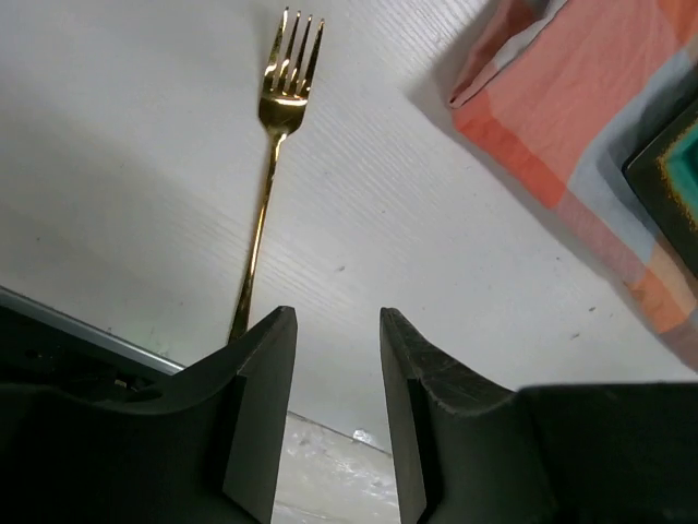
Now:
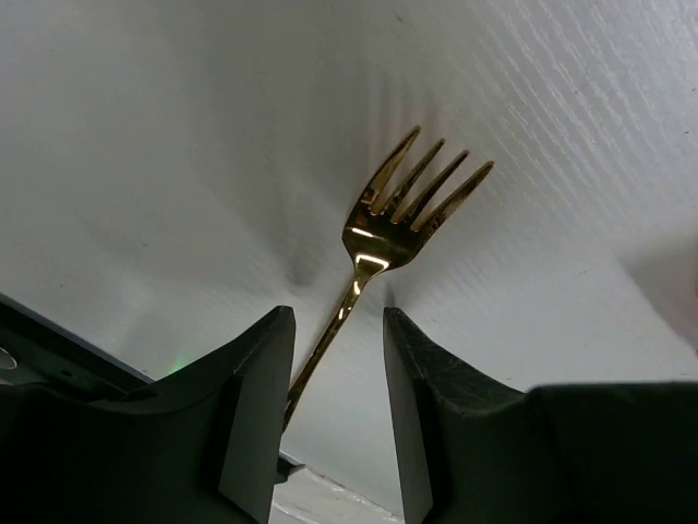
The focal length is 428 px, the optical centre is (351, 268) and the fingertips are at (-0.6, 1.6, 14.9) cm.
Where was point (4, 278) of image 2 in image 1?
out of view
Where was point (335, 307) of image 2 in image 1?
[261, 180]
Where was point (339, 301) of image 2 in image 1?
[263, 174]
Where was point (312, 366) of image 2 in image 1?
[254, 252]
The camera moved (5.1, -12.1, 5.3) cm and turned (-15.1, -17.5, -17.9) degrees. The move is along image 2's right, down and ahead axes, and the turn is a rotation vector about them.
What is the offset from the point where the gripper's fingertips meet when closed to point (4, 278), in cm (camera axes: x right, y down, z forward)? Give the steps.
Match in image 1: out of view, so can't triangulate
Estimated depth ≈ 18.9 cm
Right of the camera ≈ -15.5 cm
Down from the camera ≈ 0.5 cm
From the fingertips = (right, down, depth) - fingertips = (-15.5, 0.5, 18.9) - (-0.6, 1.6, 14.9) = (-14.9, -1.1, 4.0) cm
Between the fingers? no
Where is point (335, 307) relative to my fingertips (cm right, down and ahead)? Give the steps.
Match in image 1: (261, 180)
Lens distortion: small
With the camera's turn undone = (261, 180) rotated by (15.1, 17.5, 17.9) degrees = (443, 50)
Shift in y = 50 - 307 = -257 px
Pixels from centre = 50 - 268 = -218 px
Depth = (focal length * move down - pixels from centre * move ahead) / shift = (428 * (-12.1) - (-218) * 5.3) / (-257) = (-5178.8 - (-1155.4)) / (-257) = -4023.4 / (-257) = 15.7 cm
Right of the camera = (x - centre x) * depth / focal length = (335 - 351) * 15.7 / 428 = -0.6 cm
Down from the camera = (y - centre y) * depth / focal length = (307 - 268) * 15.7 / 428 = 1.4 cm
From the fingertips = (right, down, depth) - fingertips = (-0.6, 1.4, 15.7) - (-0.6, 1.6, 14.9) = (0.0, -0.2, 0.8) cm
Between the fingers? maybe
